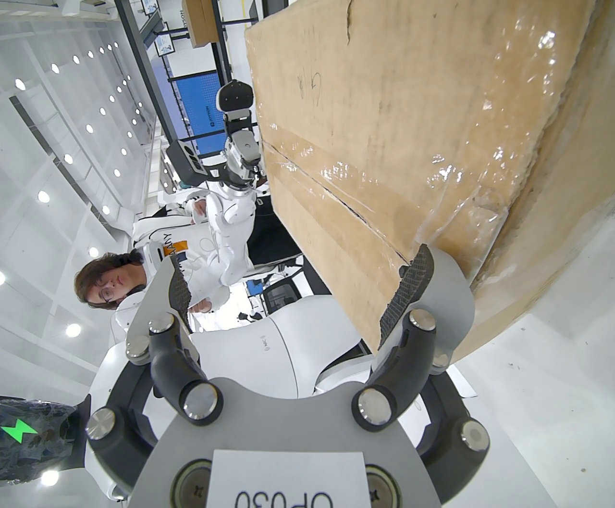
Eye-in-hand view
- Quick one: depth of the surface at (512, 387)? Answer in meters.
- ~0.244 meters
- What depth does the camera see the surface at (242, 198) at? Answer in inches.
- ~19.1 inches
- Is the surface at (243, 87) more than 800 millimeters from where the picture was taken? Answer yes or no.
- no
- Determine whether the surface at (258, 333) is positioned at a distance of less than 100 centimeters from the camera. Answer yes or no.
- yes
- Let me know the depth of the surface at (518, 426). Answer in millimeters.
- ~245 millimeters
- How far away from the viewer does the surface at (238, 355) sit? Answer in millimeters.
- ~512 millimeters
